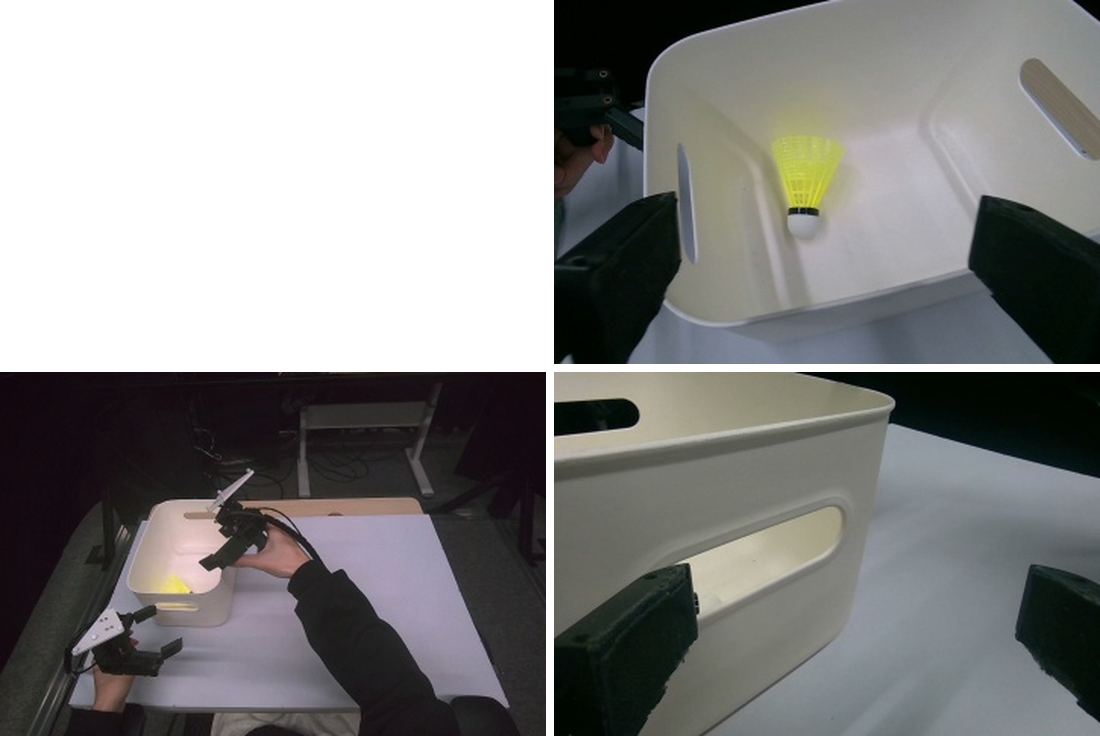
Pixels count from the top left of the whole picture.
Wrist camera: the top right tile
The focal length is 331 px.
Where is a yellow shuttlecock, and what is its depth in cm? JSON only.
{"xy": [804, 182], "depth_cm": 27.3}
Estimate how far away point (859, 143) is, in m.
0.33
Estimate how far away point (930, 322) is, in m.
0.25
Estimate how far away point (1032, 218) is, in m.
0.08
